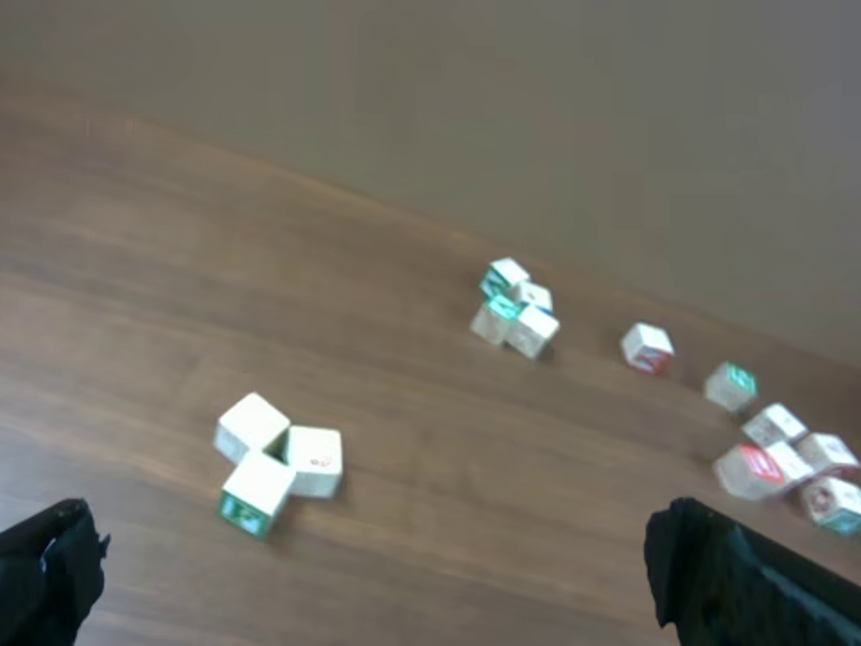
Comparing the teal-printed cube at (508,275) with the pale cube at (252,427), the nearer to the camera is the pale cube.
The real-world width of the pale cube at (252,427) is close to 39 mm.
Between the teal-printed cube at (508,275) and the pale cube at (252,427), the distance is 292 mm.
